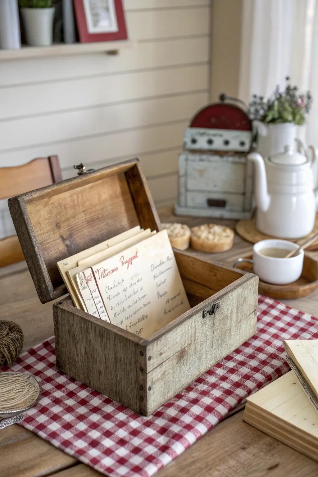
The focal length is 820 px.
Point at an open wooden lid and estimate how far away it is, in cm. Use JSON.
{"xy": [78, 219], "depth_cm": 111.0}
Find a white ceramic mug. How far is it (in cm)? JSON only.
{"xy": [275, 263], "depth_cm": 119.2}
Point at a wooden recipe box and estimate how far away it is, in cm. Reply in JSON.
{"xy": [104, 340], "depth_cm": 96.4}
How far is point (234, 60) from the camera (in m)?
1.760
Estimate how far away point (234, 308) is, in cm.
104.2
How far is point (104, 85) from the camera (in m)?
1.677
